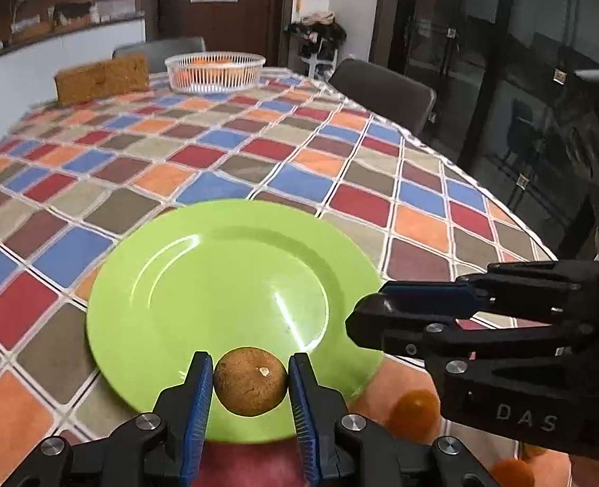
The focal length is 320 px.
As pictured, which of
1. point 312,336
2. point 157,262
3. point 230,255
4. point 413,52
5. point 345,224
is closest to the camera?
point 312,336

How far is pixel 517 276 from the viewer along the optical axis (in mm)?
133

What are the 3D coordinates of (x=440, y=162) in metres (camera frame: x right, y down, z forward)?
(0.264, -0.153, 0.549)

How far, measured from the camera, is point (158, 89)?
72.9 centimetres

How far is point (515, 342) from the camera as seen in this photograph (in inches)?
3.35

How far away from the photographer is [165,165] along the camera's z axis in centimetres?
39.2

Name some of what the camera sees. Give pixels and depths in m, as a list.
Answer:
- green plate [201,259]: 0.260 m
- brown fruit [250,380]: 0.106 m

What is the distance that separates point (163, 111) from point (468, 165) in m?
1.372

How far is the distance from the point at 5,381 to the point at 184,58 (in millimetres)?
898

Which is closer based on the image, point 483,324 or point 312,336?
point 312,336

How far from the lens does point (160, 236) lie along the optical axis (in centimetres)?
25.9

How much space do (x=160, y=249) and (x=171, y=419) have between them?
201 mm

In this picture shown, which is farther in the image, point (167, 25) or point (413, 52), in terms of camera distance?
point (167, 25)

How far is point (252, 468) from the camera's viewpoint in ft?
0.484

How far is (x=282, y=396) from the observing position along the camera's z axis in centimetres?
11.3

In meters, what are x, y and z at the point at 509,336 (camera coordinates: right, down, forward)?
(0.072, 0.028, 0.089)

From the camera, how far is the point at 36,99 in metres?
1.230

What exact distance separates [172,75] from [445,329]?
2.709 feet
